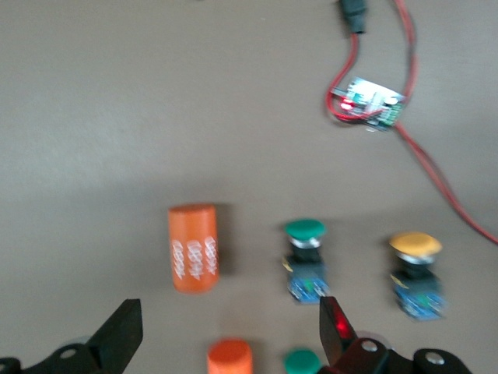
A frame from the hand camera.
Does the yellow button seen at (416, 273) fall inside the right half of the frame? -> yes
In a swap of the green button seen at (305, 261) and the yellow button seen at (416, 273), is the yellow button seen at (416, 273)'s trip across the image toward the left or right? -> left
